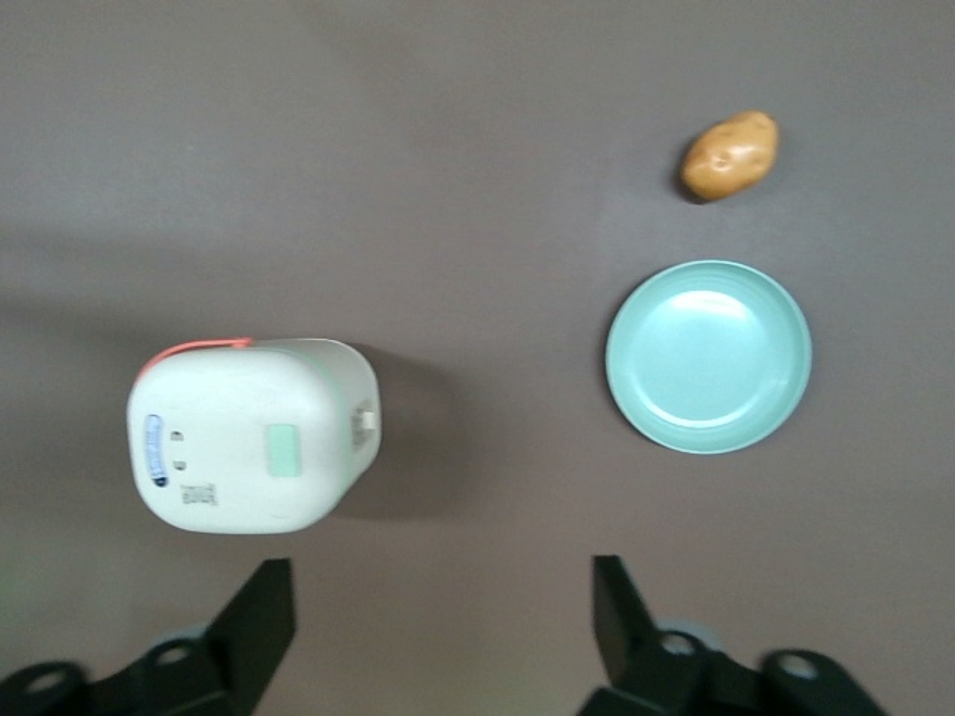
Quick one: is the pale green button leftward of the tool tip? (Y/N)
Y
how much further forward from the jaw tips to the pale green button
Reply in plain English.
Looking down the gripper's axis, the fingertips are behind the pale green button by 31.6 centimetres.
